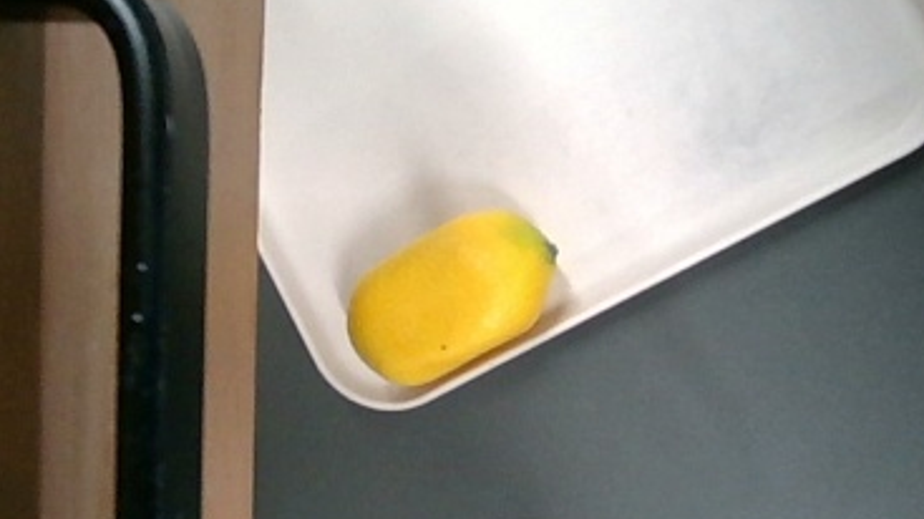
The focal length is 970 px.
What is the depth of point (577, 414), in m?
0.38
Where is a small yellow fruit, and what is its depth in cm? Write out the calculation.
Pixel: (449, 298)
Edge pixels: (359, 351), (549, 244)
Size in pixels = sqrt((549 - 359)^2 + (351 - 244)^2) = 218 px
Actual size ≈ 8.0 cm
Depth = focal length * actual size / size in pixels = 970 * 8.0 / 218 = 35.6 cm
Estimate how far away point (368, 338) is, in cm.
35.5
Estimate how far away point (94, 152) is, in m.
0.17
